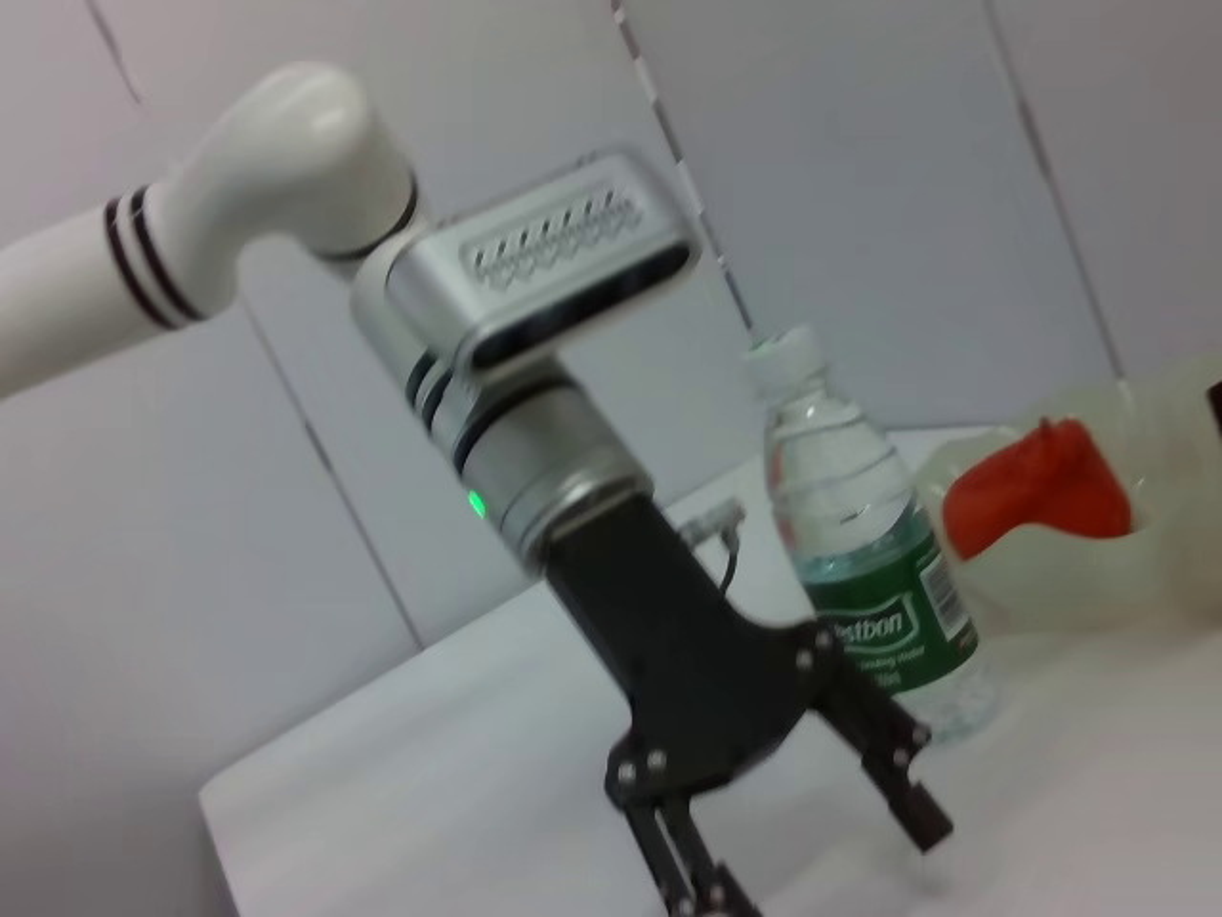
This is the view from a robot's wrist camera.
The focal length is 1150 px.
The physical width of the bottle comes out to 0.058 metres.
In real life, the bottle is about 0.180 metres long.
